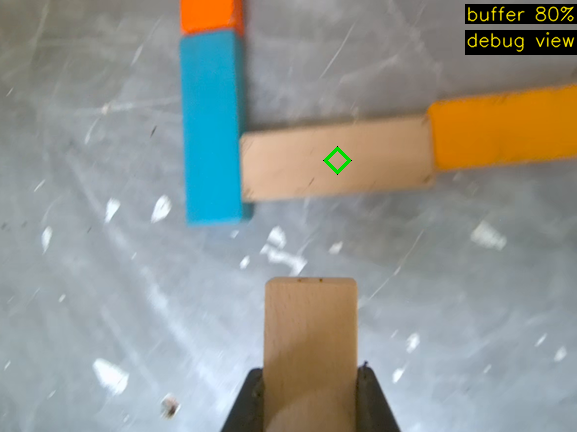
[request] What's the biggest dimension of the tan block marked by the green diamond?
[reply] Approximately 9.0 centimeters
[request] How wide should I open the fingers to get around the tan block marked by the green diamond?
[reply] Approximately 3.1 centimeters
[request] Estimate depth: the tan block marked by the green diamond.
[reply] Approximately 15.5 centimeters
